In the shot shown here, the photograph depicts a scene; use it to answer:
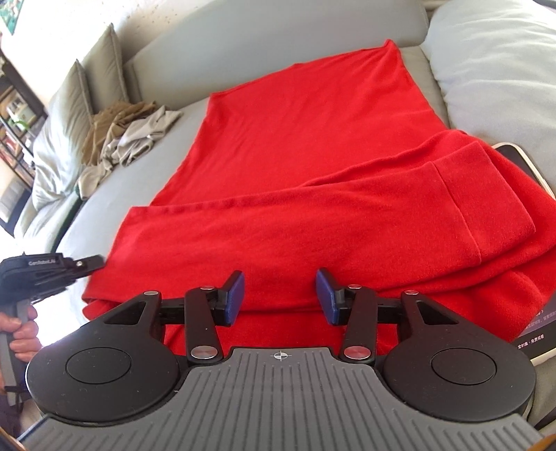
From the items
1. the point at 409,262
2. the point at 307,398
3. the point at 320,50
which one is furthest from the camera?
the point at 320,50

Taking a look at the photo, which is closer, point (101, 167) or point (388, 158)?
point (388, 158)

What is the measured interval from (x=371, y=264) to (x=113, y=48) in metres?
1.001

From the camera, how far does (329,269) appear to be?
0.155 metres

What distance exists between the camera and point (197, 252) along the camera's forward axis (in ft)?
0.688

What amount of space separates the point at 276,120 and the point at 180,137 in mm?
233

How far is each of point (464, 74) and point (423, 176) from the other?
0.187 meters

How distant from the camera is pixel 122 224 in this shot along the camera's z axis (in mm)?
284

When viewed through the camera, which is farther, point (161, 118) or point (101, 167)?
point (101, 167)

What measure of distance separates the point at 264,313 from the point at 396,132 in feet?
0.681

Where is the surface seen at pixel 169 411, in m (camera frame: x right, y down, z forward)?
(-0.023, 0.037, 0.036)

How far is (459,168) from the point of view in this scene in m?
0.150

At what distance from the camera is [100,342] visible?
0.052m

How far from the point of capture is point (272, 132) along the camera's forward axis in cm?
32.9

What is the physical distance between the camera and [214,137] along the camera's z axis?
400mm

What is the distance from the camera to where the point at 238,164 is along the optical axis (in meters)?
0.309

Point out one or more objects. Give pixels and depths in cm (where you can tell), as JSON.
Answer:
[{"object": "tablet", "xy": [532, 343]}, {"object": "pillows", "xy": [59, 139]}, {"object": "grey sofa", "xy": [243, 38], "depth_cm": 49.5}]

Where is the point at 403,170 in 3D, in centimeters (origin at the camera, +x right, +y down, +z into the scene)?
(9.6, -4.0, 19.1)
